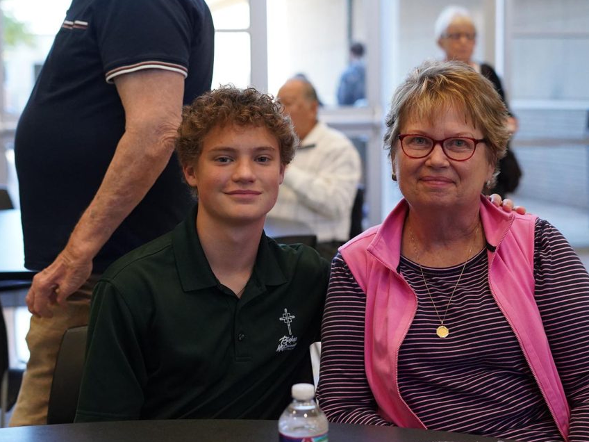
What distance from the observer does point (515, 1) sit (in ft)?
22.4

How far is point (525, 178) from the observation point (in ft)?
23.4

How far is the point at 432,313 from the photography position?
1.57m

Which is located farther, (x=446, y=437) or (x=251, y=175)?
(x=251, y=175)

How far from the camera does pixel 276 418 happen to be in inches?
65.1

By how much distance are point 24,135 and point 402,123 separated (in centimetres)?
82

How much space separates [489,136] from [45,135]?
92 centimetres

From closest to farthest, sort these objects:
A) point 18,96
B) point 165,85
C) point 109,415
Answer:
point 109,415 → point 165,85 → point 18,96

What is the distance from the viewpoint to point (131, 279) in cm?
156

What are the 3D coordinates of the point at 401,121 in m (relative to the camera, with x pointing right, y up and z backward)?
(0.20, 0.18, -1.66)

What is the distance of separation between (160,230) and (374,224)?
445cm

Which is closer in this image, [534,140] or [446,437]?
[446,437]

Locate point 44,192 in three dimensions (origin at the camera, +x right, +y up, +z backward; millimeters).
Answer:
(-528, 61, -1948)

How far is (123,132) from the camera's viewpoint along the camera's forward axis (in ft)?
6.21

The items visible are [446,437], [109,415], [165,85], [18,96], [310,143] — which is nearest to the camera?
[446,437]

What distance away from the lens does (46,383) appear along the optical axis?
6.52ft

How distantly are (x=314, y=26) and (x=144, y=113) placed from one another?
488 centimetres

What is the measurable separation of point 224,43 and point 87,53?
4384 mm

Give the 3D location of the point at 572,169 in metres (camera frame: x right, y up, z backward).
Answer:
(2.20, 0.40, -7.08)

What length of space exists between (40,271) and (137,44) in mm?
523

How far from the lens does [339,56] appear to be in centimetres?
663

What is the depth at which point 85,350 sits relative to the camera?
1576mm

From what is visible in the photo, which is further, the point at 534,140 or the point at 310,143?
the point at 534,140
